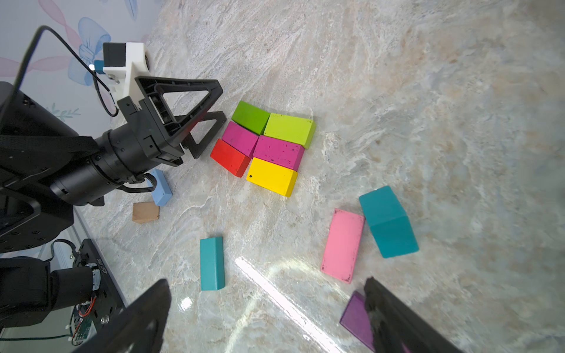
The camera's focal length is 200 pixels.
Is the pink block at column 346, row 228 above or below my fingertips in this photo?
above
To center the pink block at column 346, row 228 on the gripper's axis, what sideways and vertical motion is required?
7.2 centimetres right, then 4.0 centimetres down
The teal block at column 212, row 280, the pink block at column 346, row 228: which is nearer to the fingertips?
the pink block
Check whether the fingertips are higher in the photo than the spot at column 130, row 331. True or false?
true
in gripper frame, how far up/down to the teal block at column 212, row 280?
13.4 centimetres down
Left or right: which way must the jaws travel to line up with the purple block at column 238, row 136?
left
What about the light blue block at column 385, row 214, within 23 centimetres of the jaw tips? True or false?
true
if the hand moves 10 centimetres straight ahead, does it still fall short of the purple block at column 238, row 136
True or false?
true
